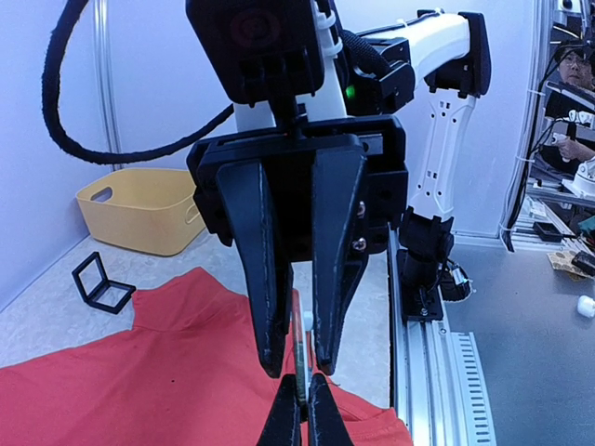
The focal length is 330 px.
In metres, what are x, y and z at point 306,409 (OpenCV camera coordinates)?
(0.002, 0.050, 0.079)

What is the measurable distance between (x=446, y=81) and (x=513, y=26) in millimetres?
339

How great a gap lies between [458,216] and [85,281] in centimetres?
82.8

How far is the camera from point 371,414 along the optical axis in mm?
336

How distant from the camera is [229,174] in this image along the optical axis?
0.422ft

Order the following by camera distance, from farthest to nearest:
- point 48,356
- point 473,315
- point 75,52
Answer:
point 75,52 → point 473,315 → point 48,356

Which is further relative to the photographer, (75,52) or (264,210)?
(75,52)

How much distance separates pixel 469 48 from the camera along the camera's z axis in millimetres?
334

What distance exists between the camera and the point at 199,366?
15.90 inches

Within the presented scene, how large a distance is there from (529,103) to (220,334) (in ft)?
2.427

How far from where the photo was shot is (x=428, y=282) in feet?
1.728

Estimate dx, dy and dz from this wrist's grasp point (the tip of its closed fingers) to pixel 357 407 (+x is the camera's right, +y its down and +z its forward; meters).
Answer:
(0.069, 0.167, 0.249)

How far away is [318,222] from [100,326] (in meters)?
0.506

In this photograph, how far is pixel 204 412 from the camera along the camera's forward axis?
0.343m

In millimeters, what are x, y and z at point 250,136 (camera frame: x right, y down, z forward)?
(-22, -40, 144)

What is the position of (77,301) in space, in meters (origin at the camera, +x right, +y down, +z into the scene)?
(-0.407, 0.144, 0.500)

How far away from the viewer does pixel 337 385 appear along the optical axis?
38.5 cm

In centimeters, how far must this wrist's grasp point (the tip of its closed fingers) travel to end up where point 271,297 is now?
3.0

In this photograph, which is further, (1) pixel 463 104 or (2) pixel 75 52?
(2) pixel 75 52

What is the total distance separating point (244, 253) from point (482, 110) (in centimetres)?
67.5

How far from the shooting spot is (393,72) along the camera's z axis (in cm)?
21.1

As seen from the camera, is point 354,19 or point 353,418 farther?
point 354,19

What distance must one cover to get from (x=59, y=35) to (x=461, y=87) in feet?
1.423

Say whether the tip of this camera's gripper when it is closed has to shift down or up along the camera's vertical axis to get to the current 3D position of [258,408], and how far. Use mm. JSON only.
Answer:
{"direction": "down", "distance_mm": 172}

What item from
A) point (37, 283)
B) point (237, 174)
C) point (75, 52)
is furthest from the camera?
point (75, 52)

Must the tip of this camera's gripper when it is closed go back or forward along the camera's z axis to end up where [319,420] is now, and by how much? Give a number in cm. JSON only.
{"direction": "back", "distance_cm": 2.7}

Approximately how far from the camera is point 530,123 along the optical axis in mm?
557
